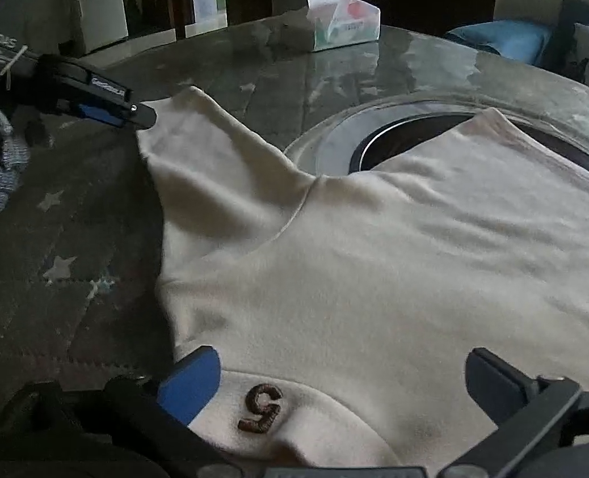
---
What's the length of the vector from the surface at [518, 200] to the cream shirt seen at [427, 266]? ~102 mm
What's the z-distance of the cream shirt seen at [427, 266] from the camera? ~212 mm
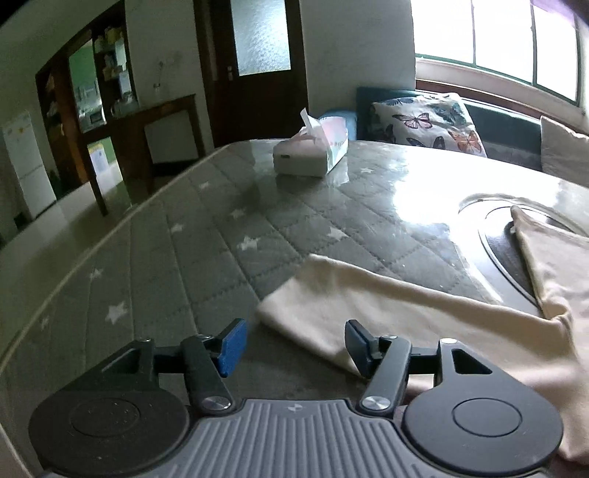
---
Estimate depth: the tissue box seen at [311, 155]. ~360 mm
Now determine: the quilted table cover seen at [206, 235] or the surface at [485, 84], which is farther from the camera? the surface at [485, 84]
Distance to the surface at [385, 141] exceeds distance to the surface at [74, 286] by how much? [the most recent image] ~1138 mm
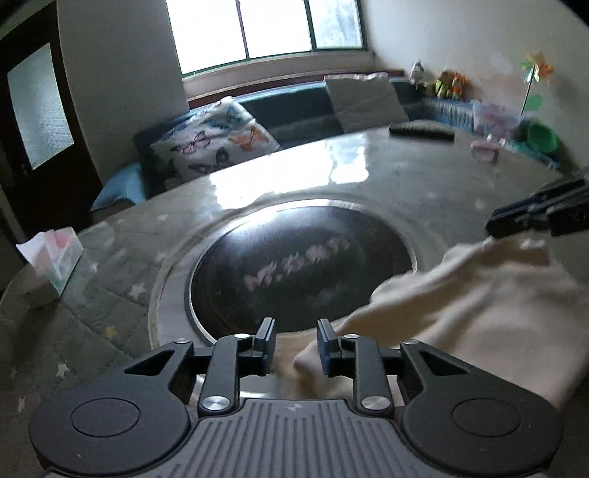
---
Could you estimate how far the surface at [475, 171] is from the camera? ~382 mm
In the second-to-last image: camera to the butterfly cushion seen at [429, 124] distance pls ~1241 mm
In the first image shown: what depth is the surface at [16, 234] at ~263 mm
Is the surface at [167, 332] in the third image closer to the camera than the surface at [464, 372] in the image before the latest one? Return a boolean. false
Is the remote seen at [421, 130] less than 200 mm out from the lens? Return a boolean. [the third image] false
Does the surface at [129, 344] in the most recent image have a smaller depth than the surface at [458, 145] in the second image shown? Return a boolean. true
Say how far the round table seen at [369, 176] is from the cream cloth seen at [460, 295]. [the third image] ~265 mm
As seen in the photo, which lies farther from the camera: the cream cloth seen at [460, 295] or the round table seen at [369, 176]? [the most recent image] the round table
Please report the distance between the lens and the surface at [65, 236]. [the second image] ~1908 mm
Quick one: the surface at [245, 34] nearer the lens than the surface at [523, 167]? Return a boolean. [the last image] false
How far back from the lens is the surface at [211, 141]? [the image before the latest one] ~2129 mm
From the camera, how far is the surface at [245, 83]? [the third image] ~2015 mm
